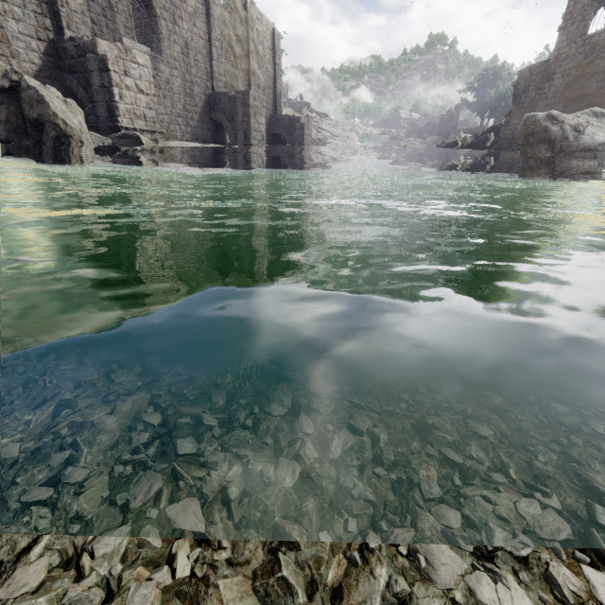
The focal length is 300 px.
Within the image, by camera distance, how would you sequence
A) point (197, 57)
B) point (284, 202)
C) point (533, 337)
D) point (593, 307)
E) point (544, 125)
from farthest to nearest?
point (197, 57), point (544, 125), point (284, 202), point (593, 307), point (533, 337)

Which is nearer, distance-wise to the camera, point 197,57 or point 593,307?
point 593,307

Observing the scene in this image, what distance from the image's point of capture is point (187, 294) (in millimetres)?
3482

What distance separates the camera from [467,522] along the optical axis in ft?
5.12

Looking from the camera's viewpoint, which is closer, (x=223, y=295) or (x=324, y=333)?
(x=324, y=333)

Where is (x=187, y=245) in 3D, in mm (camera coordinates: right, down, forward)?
(-1946, -969, 5125)

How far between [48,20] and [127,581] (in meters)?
18.5

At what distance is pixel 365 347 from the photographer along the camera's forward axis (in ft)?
9.66

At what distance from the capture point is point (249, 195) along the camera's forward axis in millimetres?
7723

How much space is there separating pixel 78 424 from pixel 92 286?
2.09 meters

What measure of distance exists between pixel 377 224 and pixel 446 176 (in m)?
6.12

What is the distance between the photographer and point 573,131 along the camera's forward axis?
10.4 meters

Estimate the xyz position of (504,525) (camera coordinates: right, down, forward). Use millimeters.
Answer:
(1039, 1146, 1557)

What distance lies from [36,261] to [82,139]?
21.3 ft

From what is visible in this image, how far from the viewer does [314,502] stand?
160cm

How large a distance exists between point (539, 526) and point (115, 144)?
1529cm

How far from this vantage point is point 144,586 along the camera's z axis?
1.23 m

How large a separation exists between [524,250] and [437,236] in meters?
1.86

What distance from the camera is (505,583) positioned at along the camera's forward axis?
4.31ft

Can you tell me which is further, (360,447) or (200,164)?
(200,164)

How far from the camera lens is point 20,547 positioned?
133 cm

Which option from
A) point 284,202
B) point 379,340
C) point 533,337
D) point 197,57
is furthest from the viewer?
point 197,57

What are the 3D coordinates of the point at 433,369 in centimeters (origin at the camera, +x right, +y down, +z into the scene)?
(117, 60, 271)
